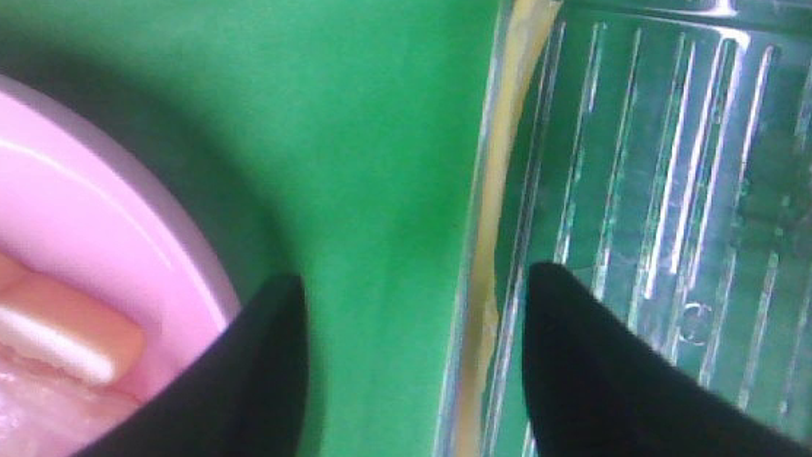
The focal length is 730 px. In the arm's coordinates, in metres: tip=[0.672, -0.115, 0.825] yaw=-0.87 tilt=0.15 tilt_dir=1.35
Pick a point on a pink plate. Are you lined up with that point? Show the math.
Pink plate: pixel (32, 180)
Going straight down, the gripper lands at: (426, 171)
Offset right in the image ≈ -0.107 m
Offset up in the image ≈ -0.003 m
Image right, in the arm's axes = (cos(yaw), sin(yaw)) = (cos(-0.87), sin(-0.87)) = (0.645, -0.764)
Image up, in the arm's axes = (-sin(yaw), cos(yaw)) = (0.764, 0.645)
Move = offset right * image right + offset up * image up = -0.107 * (0.645, -0.764) + (-0.003) * (0.764, 0.645) = (-0.071, 0.080) m
Goal = tip + move = (0.672, -0.115) + (-0.071, 0.080) = (0.601, -0.035) m
Distance to move = sqrt((-0.071)^2 + 0.080^2) = 0.107 m
Lined up (within 0.02 m)? 0.107 >= 0.02, so no
